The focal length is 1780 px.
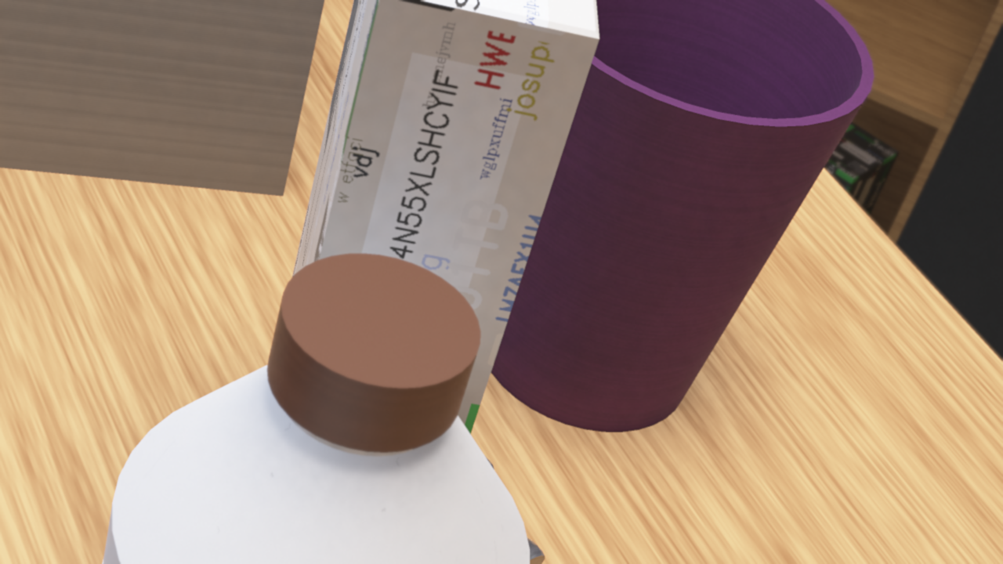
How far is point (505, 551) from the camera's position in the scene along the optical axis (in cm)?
28.5

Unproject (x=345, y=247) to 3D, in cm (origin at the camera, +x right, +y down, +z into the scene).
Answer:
(-2.7, -0.6, 31.0)

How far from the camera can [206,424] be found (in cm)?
27.7

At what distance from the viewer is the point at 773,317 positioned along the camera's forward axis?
54.3 centimetres

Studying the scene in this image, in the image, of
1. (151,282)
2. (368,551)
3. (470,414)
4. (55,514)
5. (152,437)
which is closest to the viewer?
(368,551)

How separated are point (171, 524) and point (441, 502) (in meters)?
0.041

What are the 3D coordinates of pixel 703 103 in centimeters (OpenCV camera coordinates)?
(5.6, -4.9, 49.1)

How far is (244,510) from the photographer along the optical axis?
26.5 centimetres

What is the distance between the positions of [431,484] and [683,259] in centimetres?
18.0

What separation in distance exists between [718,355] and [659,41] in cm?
9.7

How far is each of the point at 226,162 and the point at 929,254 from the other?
1.499 metres

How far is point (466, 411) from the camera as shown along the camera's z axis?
0.334 metres

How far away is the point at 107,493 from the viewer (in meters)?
0.423

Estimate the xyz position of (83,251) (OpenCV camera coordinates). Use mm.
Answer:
(-115, -8, 488)

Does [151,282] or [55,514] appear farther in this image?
[151,282]

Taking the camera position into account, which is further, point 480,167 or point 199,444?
point 480,167

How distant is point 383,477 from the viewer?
0.264 m

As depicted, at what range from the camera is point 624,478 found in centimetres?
47.1

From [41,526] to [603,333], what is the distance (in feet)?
0.480

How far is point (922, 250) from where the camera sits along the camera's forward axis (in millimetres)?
1919

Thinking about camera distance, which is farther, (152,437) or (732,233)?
(732,233)

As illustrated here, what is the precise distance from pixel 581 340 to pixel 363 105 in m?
0.179

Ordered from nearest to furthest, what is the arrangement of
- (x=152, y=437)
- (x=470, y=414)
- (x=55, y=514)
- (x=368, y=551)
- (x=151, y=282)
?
(x=368, y=551), (x=152, y=437), (x=470, y=414), (x=55, y=514), (x=151, y=282)
